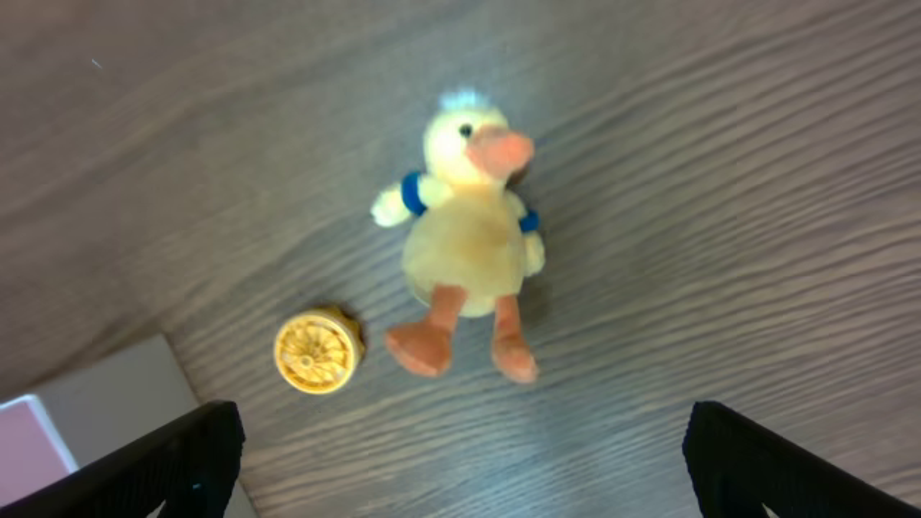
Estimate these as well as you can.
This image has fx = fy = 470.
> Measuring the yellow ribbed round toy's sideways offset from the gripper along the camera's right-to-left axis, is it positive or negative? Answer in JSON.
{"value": "positive"}
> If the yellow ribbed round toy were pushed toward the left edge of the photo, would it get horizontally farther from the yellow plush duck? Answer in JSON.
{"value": "yes"}
